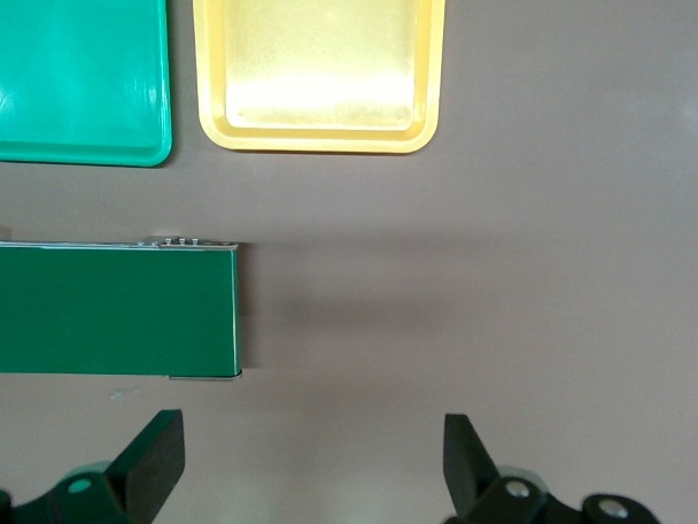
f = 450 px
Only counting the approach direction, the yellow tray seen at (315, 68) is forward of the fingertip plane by 37.0 centimetres.
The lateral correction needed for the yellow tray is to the left.
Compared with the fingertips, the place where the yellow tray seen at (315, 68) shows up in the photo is higher.
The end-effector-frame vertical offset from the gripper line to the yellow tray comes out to 23.9 centimetres up.
